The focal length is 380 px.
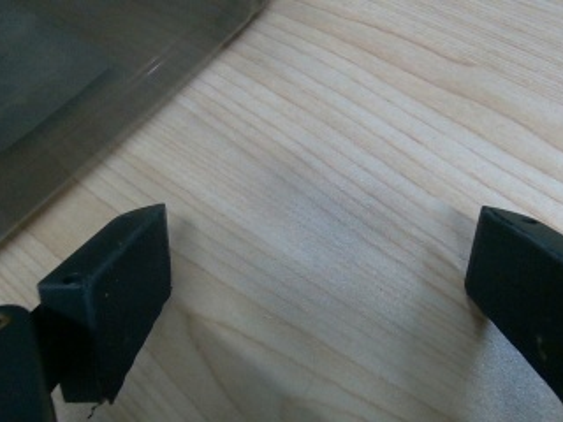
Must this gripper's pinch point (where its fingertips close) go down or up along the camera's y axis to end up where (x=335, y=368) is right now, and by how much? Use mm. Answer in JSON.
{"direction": "down", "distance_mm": 31}

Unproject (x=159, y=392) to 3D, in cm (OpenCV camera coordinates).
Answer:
(-2.9, 4.3, 9.0)

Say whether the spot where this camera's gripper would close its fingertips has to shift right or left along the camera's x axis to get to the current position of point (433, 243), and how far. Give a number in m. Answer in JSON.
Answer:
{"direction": "right", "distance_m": 0.034}

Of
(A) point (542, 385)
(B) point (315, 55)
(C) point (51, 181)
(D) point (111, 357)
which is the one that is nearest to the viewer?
(D) point (111, 357)

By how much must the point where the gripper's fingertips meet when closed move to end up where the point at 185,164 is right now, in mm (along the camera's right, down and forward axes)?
(-39, -21, 7)

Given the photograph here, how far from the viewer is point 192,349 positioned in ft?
0.309

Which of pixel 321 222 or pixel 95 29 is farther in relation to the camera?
pixel 95 29

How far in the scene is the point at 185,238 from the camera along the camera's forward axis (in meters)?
0.108

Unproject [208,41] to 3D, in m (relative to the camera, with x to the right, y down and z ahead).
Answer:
(-0.028, -0.065, 0.146)

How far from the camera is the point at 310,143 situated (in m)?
0.123

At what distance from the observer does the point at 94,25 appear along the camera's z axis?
0.151 meters

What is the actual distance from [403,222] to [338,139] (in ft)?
0.112

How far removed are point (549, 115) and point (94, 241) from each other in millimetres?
143

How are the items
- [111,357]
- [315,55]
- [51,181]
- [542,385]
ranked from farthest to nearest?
[315,55] > [51,181] > [542,385] > [111,357]

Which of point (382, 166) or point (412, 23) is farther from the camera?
point (412, 23)

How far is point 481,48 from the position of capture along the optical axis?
14.4 centimetres

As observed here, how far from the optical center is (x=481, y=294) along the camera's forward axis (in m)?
0.091

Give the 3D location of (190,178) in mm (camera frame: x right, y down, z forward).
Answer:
(-28, -10, 117)

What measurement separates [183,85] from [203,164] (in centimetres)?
3.6

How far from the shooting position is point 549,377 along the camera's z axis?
6.8 centimetres

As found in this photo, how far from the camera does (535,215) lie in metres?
0.111

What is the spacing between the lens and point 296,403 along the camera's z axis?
88 mm

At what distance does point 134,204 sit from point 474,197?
0.101 m

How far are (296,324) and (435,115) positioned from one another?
84 millimetres

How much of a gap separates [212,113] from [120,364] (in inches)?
3.40

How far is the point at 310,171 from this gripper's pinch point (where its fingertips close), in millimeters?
20

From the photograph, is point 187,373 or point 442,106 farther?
point 442,106
